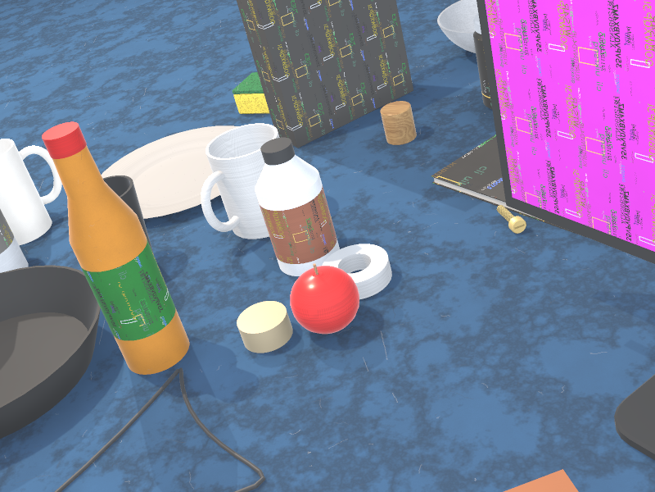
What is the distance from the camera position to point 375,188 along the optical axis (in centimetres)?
95.8

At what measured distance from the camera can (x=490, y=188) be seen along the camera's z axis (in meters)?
0.882

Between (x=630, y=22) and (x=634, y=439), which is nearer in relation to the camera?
(x=630, y=22)

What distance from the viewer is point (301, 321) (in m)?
0.741

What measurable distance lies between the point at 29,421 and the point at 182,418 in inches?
5.76

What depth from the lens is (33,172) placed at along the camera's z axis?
4.048ft

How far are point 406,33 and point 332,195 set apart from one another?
0.487 m

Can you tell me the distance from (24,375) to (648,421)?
55.2cm

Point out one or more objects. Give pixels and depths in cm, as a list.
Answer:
- cylinder (398, 123): 101.6 cm

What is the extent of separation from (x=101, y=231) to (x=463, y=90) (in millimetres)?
588

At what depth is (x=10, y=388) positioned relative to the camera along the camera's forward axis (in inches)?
31.40

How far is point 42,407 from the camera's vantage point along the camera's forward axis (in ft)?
2.462

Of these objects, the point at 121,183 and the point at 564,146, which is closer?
the point at 564,146

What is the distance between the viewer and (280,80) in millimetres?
1044

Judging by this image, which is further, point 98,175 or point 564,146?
point 98,175

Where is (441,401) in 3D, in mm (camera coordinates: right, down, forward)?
(87, 119, 657)

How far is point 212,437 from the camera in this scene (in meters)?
0.678

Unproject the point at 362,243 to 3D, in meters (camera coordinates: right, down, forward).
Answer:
(0.034, -0.002, 0.833)
